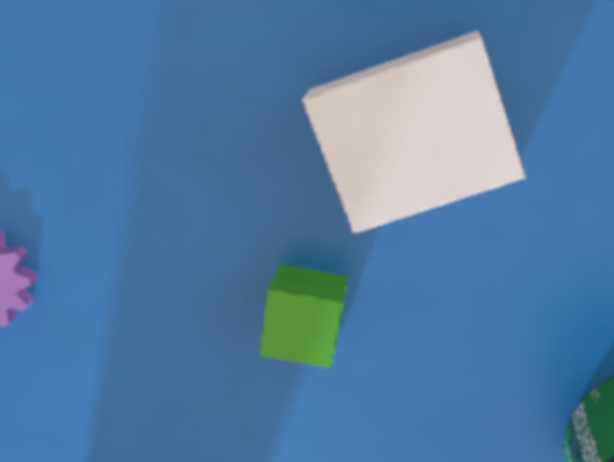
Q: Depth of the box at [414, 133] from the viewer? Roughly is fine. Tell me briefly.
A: Somewhere near 0.33 m.
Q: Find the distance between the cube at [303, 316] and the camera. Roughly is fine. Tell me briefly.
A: 0.35 m from the camera.
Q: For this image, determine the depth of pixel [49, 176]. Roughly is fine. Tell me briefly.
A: About 0.38 m.
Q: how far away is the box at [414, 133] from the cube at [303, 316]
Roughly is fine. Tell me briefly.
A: 0.08 m or so.
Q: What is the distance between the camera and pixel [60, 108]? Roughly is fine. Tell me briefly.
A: Roughly 0.37 m.
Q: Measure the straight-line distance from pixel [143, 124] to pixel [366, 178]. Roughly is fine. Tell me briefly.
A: 0.10 m
